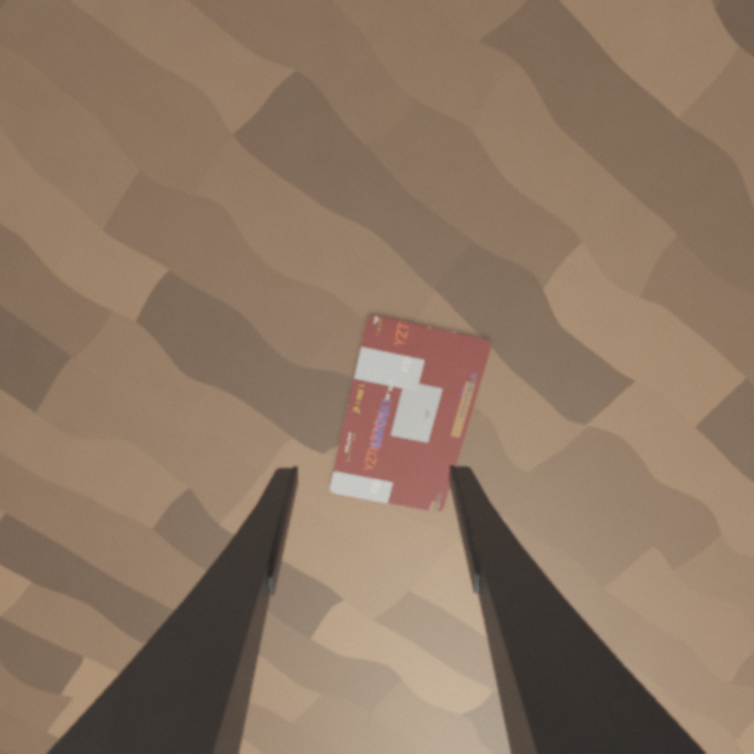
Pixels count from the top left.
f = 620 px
| TCP delta to the surface at (511, 215) | 5.5 centimeters to the right / 4.7 centimeters up / 11.9 centimeters forward |
| the card seen at (407, 413) distance from viewpoint | 27.4 centimeters |
| the card seen at (407, 413) L-R distance from jaws | 1.5 centimeters to the right |
